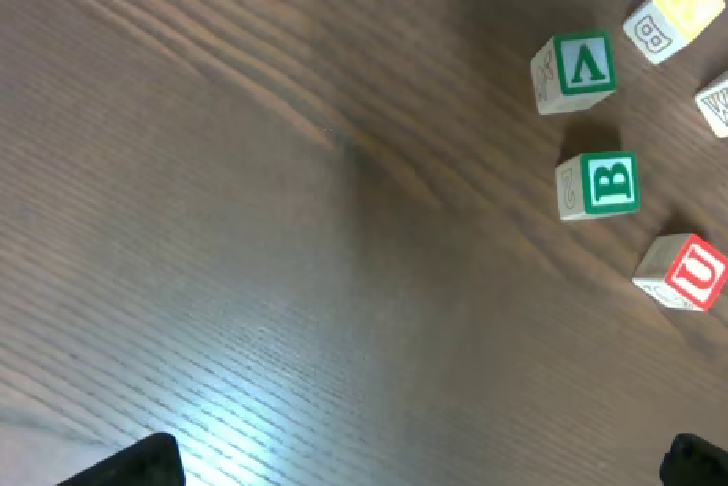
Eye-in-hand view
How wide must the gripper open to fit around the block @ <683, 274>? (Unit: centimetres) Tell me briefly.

roughly 4.1 cm

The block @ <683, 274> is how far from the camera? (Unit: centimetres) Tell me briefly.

The camera is 25.8 cm from the block @ <683, 274>.

